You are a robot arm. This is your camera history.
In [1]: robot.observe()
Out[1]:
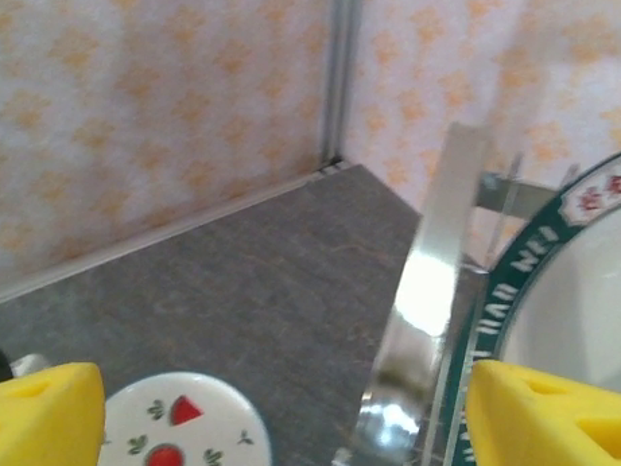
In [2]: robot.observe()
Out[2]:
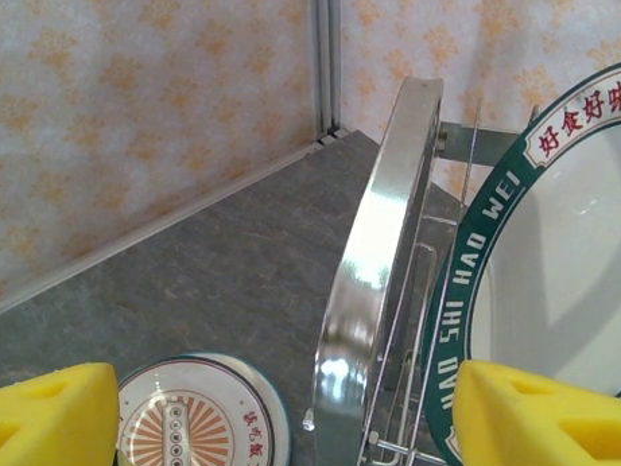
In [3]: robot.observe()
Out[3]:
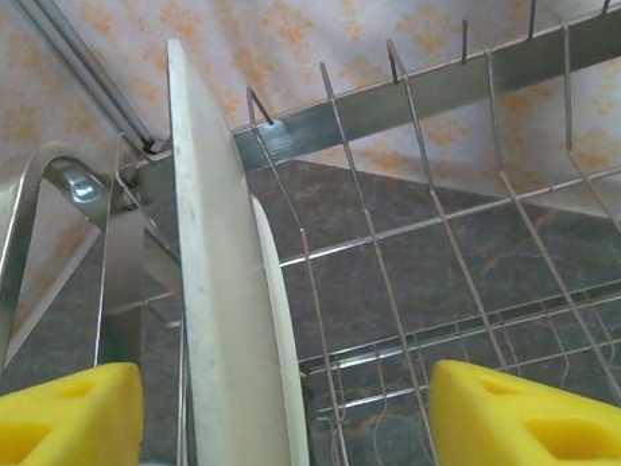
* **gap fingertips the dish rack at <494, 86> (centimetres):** 18.9
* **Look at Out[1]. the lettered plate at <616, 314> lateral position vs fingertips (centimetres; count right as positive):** 13.6
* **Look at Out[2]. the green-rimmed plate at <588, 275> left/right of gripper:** right
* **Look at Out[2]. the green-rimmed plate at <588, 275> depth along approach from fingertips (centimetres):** 9.8
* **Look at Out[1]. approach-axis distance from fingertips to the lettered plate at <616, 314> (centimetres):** 10.2
